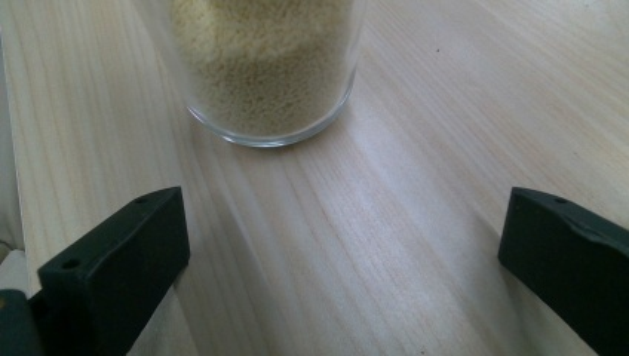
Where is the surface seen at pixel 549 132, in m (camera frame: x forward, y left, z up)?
(0.153, -0.113, 0.022)

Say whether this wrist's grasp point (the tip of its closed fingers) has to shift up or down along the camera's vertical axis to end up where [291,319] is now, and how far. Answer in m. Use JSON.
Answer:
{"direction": "down", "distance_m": 0.046}

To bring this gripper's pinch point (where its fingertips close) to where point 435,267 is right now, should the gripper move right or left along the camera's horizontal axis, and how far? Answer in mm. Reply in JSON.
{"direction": "right", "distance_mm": 39}

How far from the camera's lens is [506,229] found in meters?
0.093

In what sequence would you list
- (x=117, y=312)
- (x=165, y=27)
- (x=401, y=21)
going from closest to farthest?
(x=117, y=312)
(x=165, y=27)
(x=401, y=21)

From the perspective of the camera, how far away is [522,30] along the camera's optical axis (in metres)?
0.183

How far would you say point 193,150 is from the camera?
152 mm

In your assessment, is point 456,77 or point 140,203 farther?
point 456,77

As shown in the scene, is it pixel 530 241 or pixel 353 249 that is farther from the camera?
pixel 353 249

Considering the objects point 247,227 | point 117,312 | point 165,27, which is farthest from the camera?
point 247,227

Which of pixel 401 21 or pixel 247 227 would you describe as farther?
pixel 401 21

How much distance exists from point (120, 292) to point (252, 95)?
0.077 meters

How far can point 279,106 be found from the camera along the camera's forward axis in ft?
0.409

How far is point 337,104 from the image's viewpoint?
144 millimetres

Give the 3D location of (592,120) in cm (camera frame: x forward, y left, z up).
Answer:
(15.5, -13.5, 2.8)

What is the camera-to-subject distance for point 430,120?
15.7 centimetres

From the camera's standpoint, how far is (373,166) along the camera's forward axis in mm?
147

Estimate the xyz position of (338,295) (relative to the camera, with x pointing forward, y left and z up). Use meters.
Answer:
(0.122, -0.009, -0.045)

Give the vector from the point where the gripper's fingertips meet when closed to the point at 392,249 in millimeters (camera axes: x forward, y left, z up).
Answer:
(17, -23, -23)

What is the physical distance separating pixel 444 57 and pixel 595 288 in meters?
0.140

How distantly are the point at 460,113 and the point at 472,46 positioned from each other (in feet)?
0.157

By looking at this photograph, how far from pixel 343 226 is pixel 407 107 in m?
0.070

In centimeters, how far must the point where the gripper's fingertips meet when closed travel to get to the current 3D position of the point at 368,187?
3.4

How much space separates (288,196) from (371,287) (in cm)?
5.0

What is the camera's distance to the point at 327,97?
13.3cm

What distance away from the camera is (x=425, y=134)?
154mm

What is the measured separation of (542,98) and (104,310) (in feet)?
0.646
